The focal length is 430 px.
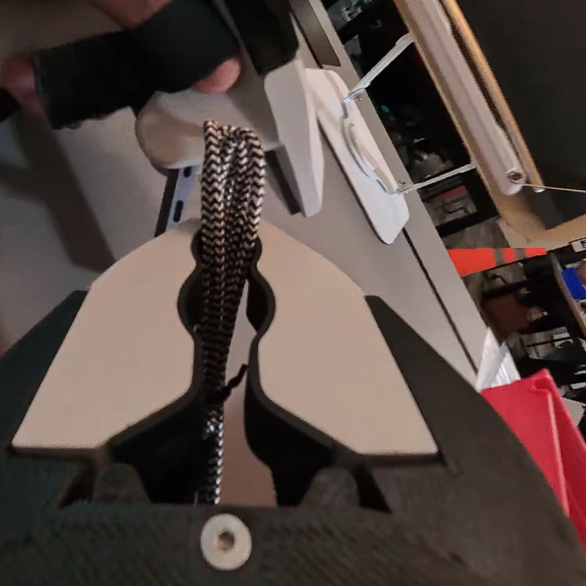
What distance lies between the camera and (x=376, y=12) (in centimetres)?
179.1

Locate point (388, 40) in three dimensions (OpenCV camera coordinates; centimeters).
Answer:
(39.7, -108.8, 179.1)

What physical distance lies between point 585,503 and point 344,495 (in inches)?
17.41

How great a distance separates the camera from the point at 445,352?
0.55m

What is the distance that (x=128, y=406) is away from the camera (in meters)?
0.07

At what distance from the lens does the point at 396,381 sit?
82 millimetres

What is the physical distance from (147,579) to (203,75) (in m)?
0.13

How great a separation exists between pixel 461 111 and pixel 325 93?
16.8 centimetres

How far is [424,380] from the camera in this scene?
8.3 centimetres

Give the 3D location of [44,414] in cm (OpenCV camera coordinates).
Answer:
(-4.0, 1.9, 6.6)

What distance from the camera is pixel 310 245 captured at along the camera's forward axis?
35.6cm

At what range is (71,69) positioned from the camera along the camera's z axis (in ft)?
0.36

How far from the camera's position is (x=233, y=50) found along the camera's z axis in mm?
126

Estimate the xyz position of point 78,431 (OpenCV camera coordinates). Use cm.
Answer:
(-3.4, 2.1, 6.5)

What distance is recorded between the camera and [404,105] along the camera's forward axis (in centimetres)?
218.0
